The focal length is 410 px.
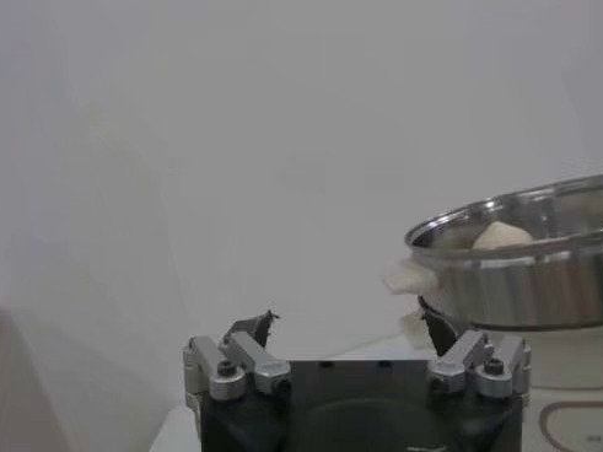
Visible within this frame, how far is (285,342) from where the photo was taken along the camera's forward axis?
72.1 centimetres

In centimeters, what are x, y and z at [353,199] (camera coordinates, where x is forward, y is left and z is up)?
(69.3, -9.0, 4.5)

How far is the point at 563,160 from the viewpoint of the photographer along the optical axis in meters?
0.697

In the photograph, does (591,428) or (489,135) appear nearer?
(591,428)

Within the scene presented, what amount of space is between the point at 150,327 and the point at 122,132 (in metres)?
0.323

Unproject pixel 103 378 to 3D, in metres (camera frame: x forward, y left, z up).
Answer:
(0.704, 0.335, -0.260)

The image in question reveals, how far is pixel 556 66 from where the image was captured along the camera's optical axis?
67.6 cm

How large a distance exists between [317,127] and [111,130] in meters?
0.326

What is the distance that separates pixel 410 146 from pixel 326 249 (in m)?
0.230

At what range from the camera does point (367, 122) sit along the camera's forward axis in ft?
2.219

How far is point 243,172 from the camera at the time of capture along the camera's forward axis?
2.215 ft

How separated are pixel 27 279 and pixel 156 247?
20.7 cm

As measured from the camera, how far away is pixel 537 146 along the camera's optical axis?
0.693 m

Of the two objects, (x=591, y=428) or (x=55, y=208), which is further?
(x=55, y=208)

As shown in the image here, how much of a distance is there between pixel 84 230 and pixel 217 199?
217 millimetres

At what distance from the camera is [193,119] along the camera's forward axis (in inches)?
25.91

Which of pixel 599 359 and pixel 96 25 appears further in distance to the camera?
pixel 96 25

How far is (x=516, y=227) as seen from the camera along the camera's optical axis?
1.600 feet

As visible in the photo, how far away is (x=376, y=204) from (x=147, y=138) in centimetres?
38.9

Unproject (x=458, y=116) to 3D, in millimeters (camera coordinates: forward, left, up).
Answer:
(683, -273, 190)

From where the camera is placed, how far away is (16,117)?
63.8 centimetres
